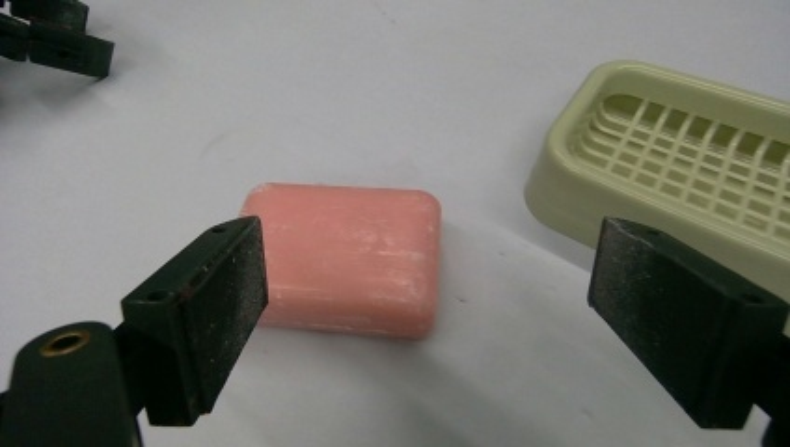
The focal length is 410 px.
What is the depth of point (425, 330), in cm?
13.5
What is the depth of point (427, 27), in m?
0.274
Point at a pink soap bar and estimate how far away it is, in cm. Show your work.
Pixel: (349, 237)
Edges: (336, 330), (343, 187)
Size in the image = √((343 − 336)² + (330 − 187)²) = 143 px
Actual size ≈ 5.3 cm
Distance = focal length × actual size ÷ size in the image = 410 × 5.3 ÷ 143 = 15.2 cm
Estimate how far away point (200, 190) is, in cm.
19.8
